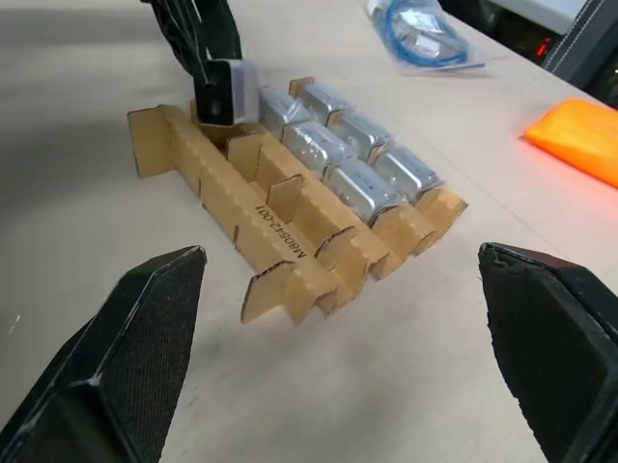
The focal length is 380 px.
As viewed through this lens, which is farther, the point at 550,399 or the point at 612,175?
the point at 612,175

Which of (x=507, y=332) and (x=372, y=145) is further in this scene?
(x=372, y=145)

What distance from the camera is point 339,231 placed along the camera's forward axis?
218 mm

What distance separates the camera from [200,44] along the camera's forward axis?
0.752 feet

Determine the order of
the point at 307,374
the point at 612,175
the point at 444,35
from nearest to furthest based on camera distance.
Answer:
the point at 307,374
the point at 612,175
the point at 444,35

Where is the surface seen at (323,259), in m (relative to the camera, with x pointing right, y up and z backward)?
(0.011, -0.016, -0.219)

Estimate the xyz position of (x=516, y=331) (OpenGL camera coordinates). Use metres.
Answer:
(0.045, -0.021, -0.080)

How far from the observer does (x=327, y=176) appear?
25.3cm

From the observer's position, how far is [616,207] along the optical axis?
0.39 meters

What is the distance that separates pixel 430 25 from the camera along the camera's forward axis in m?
0.51

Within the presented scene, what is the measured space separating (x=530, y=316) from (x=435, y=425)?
15.1 centimetres

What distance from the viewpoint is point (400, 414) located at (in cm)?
19.8

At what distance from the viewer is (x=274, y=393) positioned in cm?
19.4

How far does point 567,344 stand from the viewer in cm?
6.5

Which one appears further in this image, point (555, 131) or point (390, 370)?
point (555, 131)

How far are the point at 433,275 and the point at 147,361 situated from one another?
0.23 meters

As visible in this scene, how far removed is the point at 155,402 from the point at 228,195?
176mm

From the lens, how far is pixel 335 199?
9.69 inches

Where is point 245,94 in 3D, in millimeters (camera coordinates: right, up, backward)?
(-38, 90, -250)

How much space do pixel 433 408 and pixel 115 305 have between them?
0.623 ft

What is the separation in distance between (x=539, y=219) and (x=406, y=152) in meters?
0.16

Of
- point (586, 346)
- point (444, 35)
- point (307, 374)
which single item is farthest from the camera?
point (444, 35)

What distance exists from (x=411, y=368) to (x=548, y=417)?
155mm
